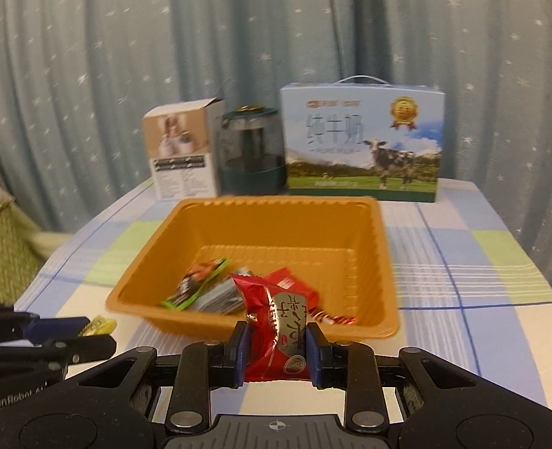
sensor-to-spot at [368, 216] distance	35.9 cm
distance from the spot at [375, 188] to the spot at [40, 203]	126.5 cm
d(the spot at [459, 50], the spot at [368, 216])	51.4 cm
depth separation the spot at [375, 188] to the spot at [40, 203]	50.3 cm
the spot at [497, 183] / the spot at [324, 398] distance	71.8 cm
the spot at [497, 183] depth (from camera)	64.3 cm
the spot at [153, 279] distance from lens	33.1 cm
